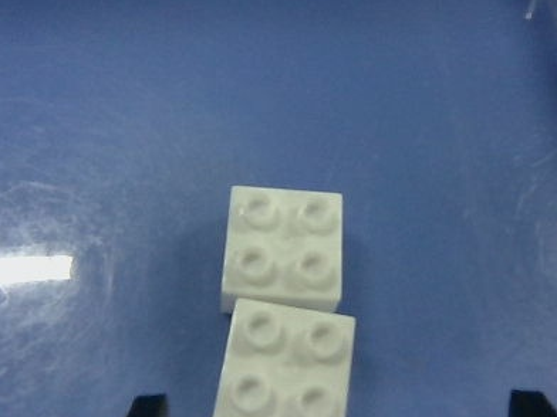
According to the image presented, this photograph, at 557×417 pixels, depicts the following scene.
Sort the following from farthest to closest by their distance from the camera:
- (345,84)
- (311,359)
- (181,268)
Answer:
(345,84) → (181,268) → (311,359)

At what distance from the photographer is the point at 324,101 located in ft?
0.750

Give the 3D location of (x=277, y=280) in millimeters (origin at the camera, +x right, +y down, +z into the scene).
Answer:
(0, 19, 180)

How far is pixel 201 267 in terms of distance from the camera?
0.199 metres

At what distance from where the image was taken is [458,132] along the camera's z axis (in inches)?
8.92

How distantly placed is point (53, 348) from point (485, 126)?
15.6 centimetres

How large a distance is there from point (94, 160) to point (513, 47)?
0.157 metres

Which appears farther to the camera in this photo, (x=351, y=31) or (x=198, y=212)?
(x=351, y=31)

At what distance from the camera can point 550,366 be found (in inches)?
7.61

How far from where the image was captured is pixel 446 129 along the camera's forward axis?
0.743 feet

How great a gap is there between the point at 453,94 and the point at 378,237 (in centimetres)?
6.4

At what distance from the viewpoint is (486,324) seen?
0.198 metres

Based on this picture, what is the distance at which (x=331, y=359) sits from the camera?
6.74 inches

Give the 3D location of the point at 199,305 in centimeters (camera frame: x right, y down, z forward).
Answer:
(-2.3, 2.8, 19.5)

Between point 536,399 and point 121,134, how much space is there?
146 millimetres

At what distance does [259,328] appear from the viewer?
6.82 inches

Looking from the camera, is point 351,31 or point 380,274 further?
point 351,31

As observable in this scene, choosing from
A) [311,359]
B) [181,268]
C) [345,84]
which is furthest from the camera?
[345,84]

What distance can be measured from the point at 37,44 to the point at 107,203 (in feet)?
0.224

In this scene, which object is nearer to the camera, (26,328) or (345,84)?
(26,328)

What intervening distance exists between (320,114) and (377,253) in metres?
0.053

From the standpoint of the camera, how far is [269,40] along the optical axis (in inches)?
9.39

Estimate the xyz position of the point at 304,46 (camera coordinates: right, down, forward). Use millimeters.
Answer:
(10, -59, 238)
